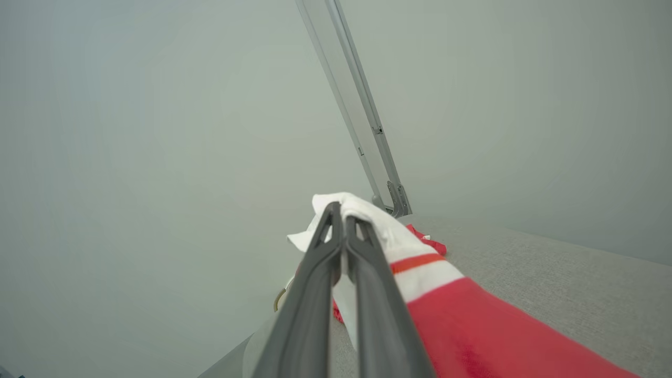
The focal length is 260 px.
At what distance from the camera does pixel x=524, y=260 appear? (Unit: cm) The estimated depth of pixel x=524, y=260 from the camera is 39.3 centimetres.
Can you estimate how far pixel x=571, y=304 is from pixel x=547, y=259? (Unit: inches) Taking depth into account, pixel x=547, y=259 and pixel x=571, y=304 are 3.5 inches apart.
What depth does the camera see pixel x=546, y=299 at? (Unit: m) Pixel x=546, y=299 lies at roughly 0.322 metres from the camera.
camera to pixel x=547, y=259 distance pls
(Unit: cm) The estimated depth of pixel x=547, y=259 from the camera is 38.0 centimetres.
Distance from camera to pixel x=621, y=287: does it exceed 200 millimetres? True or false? true
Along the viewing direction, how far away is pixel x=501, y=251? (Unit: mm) Pixel x=501, y=251 is at a depth of 425 millimetres.
